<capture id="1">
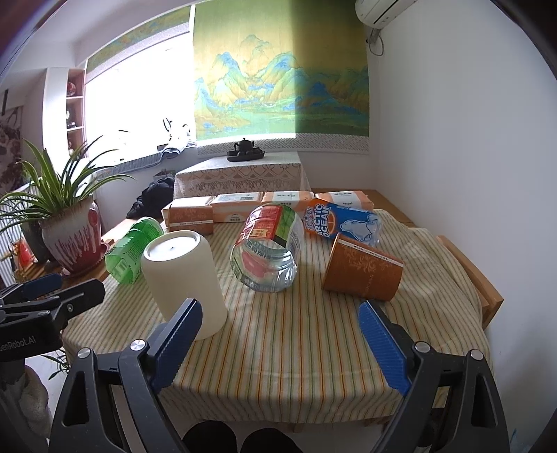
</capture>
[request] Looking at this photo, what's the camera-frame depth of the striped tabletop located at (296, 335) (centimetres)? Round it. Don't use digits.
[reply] Twenty-one centimetres.
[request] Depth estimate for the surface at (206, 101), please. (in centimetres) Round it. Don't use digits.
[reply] One hundred forty-seven centimetres.
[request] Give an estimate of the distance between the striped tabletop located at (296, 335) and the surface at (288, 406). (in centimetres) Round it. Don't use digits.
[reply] Eight centimetres.
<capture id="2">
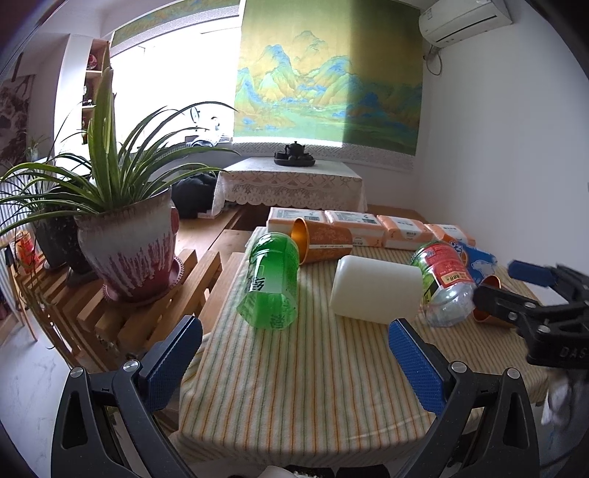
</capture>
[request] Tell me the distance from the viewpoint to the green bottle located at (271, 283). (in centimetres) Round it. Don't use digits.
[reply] Twenty-three centimetres.
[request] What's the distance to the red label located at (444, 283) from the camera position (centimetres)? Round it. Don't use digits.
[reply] Twenty-two centimetres.
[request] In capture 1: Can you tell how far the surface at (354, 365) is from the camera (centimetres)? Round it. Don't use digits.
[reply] Seventeen centimetres.
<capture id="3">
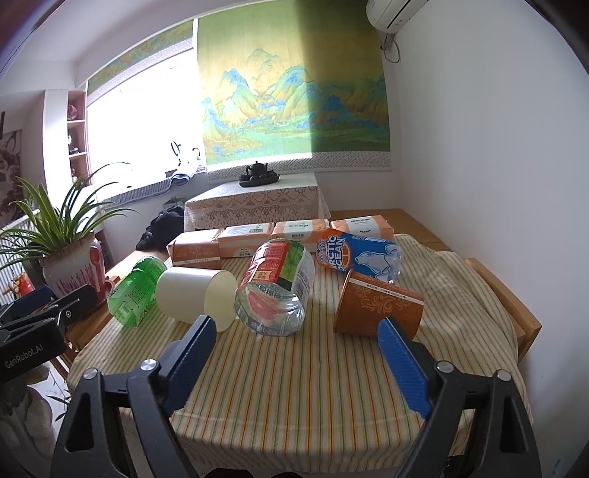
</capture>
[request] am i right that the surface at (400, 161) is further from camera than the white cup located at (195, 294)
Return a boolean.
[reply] True
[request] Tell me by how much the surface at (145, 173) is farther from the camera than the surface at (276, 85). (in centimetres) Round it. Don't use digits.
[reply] Sixty-eight centimetres.
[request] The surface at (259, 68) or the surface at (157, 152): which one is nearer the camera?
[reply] The surface at (259, 68).
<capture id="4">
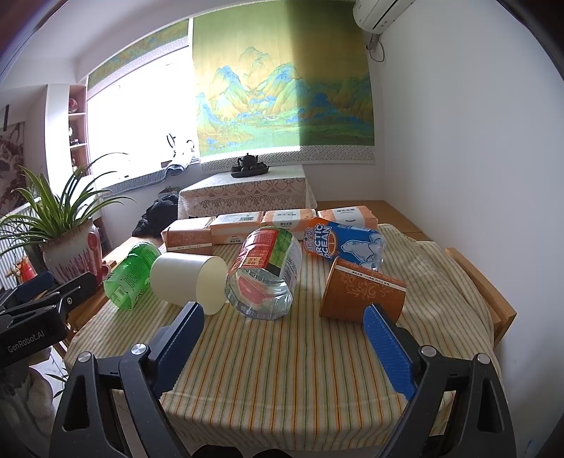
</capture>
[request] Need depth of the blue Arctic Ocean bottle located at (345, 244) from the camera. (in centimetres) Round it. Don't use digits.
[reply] Thirty-two centimetres.
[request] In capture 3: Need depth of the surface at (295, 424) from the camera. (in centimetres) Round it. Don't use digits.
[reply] Fifteen centimetres.
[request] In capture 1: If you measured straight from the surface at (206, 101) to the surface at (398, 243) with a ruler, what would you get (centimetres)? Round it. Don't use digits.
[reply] One hundred eighty-four centimetres.
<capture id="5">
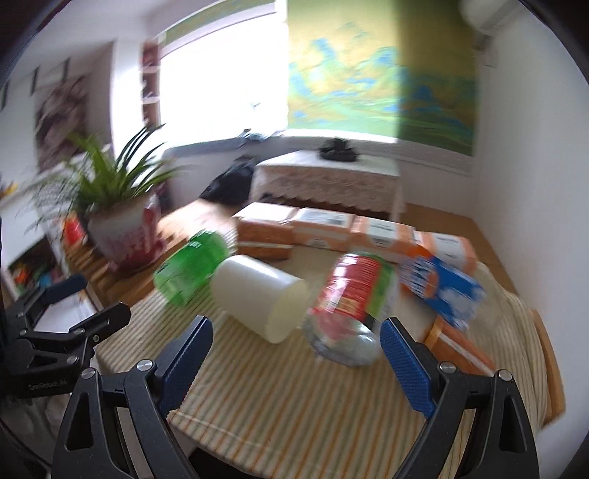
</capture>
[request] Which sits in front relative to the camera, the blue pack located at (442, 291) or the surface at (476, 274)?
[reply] The blue pack located at (442, 291).
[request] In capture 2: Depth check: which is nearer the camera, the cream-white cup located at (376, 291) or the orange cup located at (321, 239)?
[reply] The cream-white cup.
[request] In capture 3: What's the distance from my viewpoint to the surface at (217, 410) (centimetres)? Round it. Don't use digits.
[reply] Sixteen centimetres.
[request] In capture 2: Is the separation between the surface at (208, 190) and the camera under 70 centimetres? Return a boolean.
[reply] False
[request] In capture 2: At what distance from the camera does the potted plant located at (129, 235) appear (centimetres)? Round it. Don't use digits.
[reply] Twenty-one centimetres.
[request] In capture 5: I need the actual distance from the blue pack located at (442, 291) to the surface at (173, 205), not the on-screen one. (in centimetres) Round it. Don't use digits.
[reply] Two hundred ninety-nine centimetres.
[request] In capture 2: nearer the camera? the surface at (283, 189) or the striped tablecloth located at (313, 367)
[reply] The striped tablecloth located at (313, 367).
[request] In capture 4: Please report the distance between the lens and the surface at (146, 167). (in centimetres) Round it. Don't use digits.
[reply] Two hundred fourteen centimetres.
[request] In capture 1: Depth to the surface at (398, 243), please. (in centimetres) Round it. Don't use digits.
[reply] Thirty-five centimetres.
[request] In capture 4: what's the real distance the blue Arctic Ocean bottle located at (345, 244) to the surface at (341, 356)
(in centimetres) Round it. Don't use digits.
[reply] Seventeen centimetres.
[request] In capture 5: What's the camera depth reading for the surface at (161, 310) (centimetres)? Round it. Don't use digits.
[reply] Twenty-eight centimetres.
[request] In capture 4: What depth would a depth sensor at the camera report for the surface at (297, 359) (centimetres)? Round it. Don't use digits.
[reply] Twenty centimetres.
